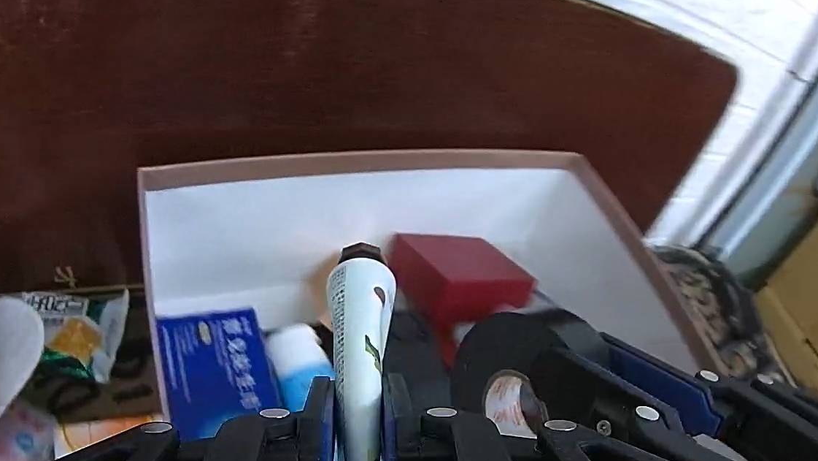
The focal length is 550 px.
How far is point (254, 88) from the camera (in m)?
0.263
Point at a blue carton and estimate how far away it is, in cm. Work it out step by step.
Location: (215, 368)
Opposite edges: (164, 381), (268, 359)
Apparent size = sqrt((268 - 164)^2 + (381 - 359)^2) = 106 px
Real size ≈ 5.4 cm
Depth = focal length * real size / apparent size = 550 * 5.4 / 106 = 28.0 cm
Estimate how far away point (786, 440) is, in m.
0.124
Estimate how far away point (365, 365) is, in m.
0.134
